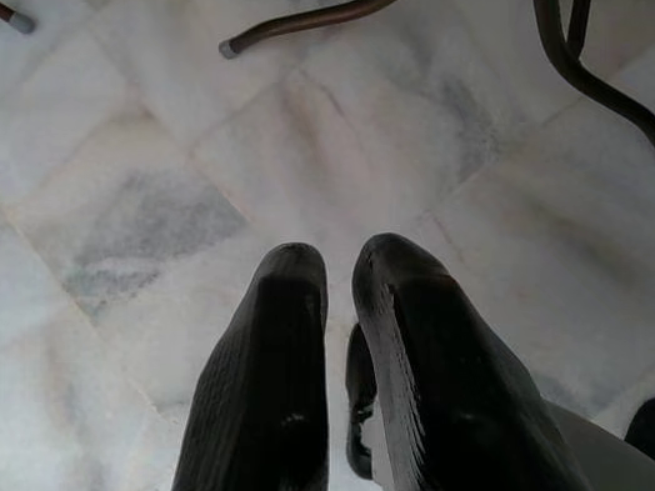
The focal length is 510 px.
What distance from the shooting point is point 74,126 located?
0.72m

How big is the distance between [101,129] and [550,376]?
702 mm

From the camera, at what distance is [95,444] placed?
2.154ft

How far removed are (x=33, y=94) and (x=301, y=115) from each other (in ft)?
1.36

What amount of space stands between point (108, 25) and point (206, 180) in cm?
31.2

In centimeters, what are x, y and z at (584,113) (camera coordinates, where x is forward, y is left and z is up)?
(71.2, -35.6, 18.4)

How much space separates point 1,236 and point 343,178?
0.49m

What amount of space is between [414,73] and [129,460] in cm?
65.1

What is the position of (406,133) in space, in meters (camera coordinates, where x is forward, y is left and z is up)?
(0.711, -0.111, 0.157)

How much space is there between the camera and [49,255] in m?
0.69

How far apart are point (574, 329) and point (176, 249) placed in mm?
534

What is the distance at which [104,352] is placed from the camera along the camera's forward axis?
672 mm

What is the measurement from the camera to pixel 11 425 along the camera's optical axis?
66.4 cm

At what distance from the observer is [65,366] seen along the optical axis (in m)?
0.67

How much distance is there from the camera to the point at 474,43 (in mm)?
731

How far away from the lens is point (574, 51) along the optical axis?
1.863 ft

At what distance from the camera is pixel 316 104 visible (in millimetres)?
720

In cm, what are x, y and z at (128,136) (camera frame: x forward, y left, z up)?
(71.9, 28.9, 15.7)
